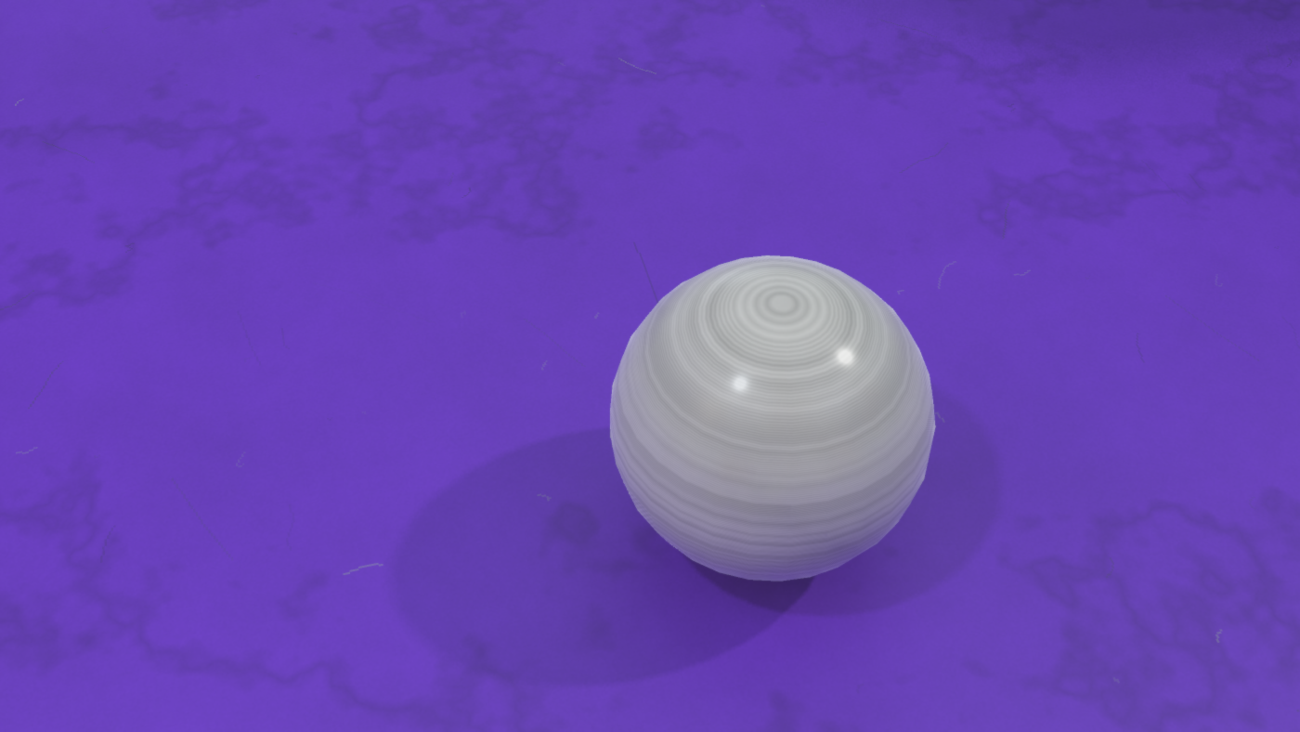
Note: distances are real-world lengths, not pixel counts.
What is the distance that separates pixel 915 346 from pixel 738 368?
0.042 meters

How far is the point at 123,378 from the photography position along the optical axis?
37.6cm

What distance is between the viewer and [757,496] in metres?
0.295

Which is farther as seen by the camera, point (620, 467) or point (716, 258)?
point (716, 258)

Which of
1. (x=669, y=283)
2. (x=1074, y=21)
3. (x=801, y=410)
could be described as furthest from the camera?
(x=1074, y=21)

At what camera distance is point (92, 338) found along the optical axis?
385 millimetres

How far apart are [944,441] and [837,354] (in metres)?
0.079

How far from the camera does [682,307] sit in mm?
309

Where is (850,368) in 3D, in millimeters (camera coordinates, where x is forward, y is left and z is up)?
(295, -38, 0)

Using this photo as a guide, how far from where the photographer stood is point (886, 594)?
335mm

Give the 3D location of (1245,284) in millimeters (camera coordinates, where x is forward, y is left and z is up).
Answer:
(401, -152, 21)

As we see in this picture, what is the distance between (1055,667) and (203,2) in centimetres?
32.3

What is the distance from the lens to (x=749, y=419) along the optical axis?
29.2 centimetres

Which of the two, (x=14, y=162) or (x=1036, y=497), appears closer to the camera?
(x=1036, y=497)

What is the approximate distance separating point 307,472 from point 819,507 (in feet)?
0.412

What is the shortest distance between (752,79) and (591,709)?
21.3 centimetres

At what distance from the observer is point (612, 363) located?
380mm

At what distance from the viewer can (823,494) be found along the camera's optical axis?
295mm

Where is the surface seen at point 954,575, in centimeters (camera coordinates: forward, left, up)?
(33.9, -6.6, -4.5)

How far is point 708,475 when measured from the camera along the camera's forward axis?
296 millimetres

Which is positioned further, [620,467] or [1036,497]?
[1036,497]

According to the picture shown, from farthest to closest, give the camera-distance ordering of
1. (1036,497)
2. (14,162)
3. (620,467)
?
(14,162) > (1036,497) > (620,467)

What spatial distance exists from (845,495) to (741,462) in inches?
0.84
